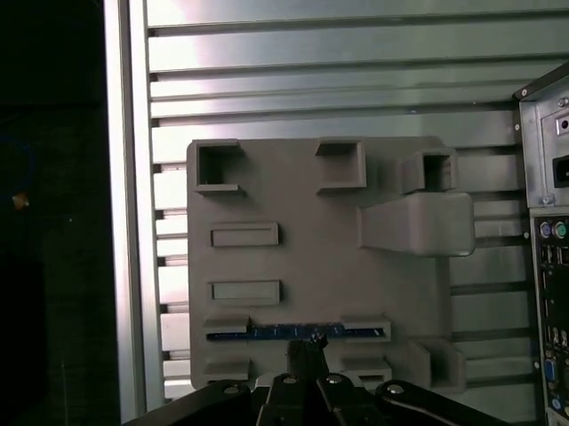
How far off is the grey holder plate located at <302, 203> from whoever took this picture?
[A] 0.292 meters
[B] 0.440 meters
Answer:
A
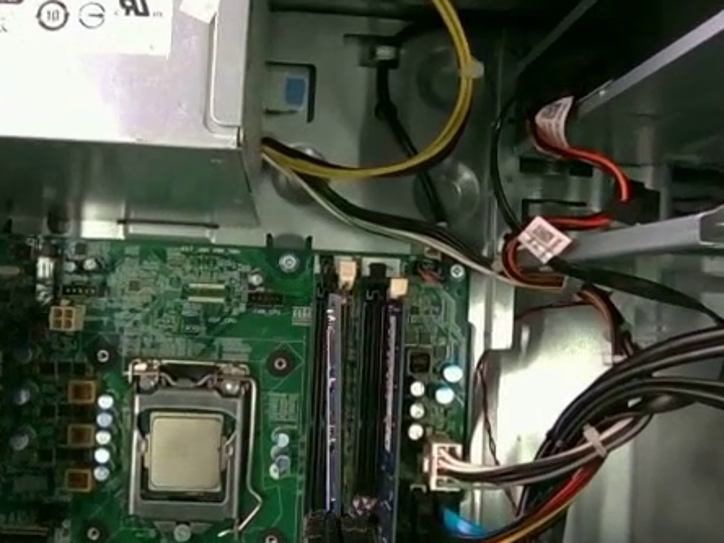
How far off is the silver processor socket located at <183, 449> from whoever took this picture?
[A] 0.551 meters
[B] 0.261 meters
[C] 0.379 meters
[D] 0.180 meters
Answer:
B
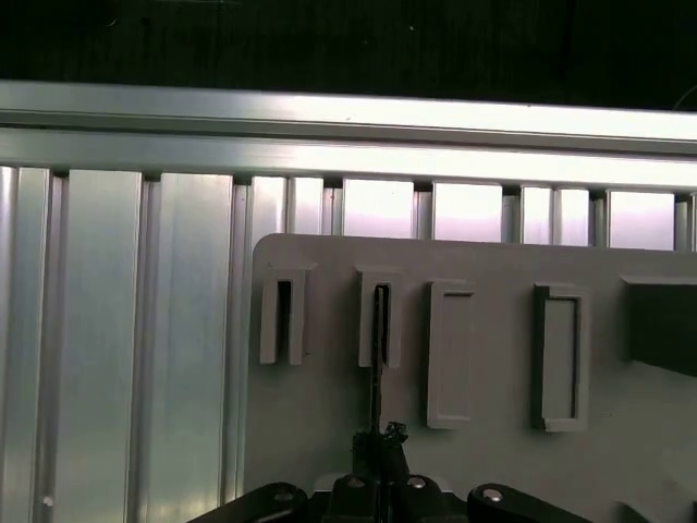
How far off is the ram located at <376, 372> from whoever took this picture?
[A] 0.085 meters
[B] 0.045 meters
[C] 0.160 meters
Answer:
C
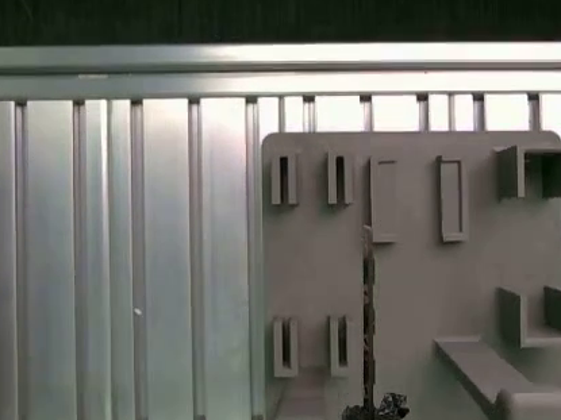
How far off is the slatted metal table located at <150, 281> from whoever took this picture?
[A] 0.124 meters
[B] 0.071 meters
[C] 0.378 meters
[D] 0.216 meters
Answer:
C
